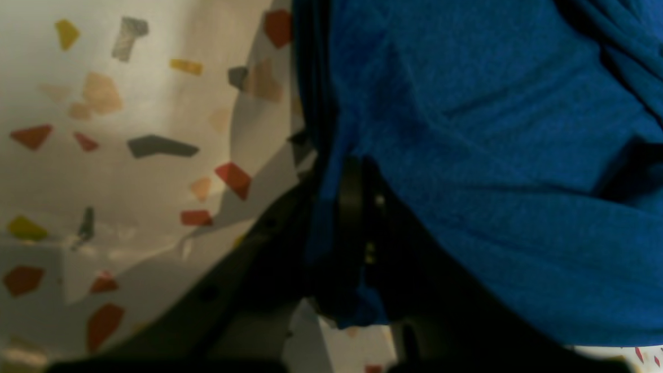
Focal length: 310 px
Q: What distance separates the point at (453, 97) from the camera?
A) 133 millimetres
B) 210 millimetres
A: A) 133 millimetres
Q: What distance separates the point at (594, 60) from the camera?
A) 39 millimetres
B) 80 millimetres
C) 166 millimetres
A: C) 166 millimetres
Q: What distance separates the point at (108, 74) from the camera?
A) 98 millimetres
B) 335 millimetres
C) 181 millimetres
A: A) 98 millimetres
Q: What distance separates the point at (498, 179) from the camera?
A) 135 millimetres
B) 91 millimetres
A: A) 135 millimetres
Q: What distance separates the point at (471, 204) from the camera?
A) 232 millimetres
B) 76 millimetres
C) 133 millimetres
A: C) 133 millimetres
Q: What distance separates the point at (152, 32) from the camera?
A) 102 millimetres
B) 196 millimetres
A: A) 102 millimetres
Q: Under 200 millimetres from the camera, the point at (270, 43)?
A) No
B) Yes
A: B) Yes
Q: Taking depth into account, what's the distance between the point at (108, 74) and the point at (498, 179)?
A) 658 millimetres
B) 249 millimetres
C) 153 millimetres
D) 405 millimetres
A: C) 153 millimetres
